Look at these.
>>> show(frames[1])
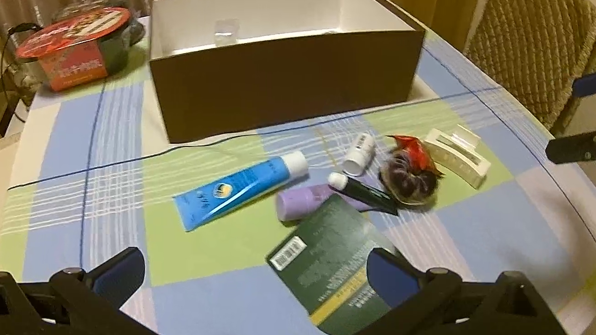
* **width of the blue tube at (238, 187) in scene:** 1.3 inches
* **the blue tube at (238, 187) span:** 5.5 inches
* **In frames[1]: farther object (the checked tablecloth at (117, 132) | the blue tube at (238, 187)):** The checked tablecloth
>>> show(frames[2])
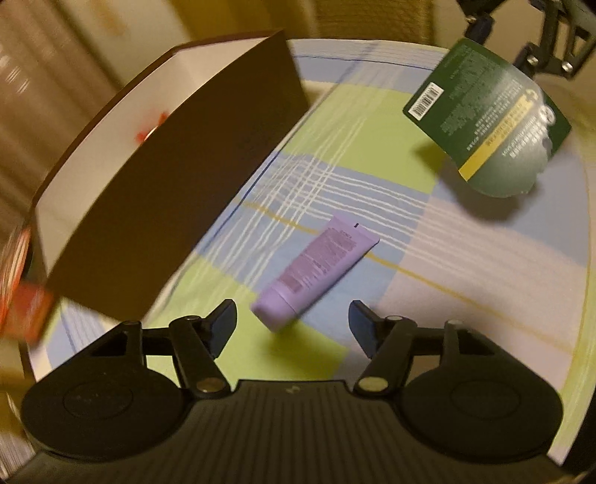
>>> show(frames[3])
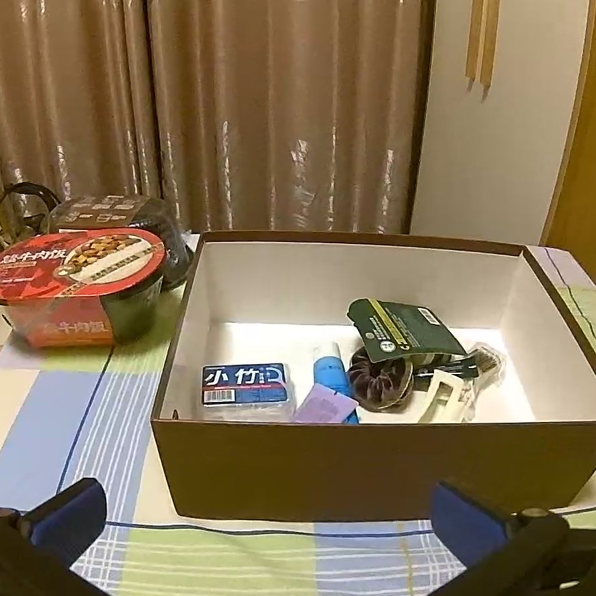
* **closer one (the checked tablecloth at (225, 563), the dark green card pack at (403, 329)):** The checked tablecloth
